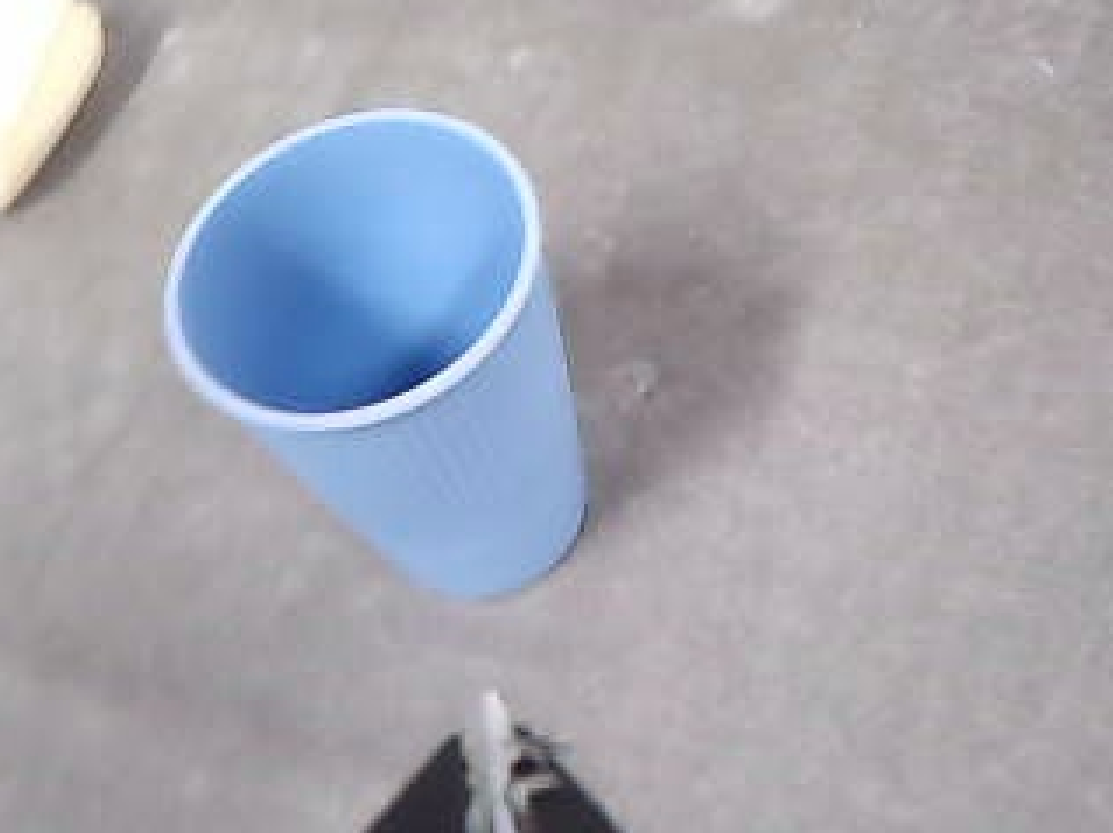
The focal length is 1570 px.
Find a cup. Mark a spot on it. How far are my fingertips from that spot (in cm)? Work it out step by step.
Where the fingertips would meet: pixel (492, 775), depth ≈ 13.4 cm
Cup: pixel (386, 341), depth ≈ 38.7 cm
Forward = object depth − fingertip depth = 38.7 − 13.4 = 25.3 cm
Right of the fingertips ≈ -2.6 cm
Down from the fingertips ≈ -5.8 cm
Total distance = √(forward² + right² + down²) = √(25.3² + (-2.6)² + (-5.8)²) = 26.1 cm
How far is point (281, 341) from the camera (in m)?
0.361
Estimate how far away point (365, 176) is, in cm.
35.3
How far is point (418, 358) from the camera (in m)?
0.393
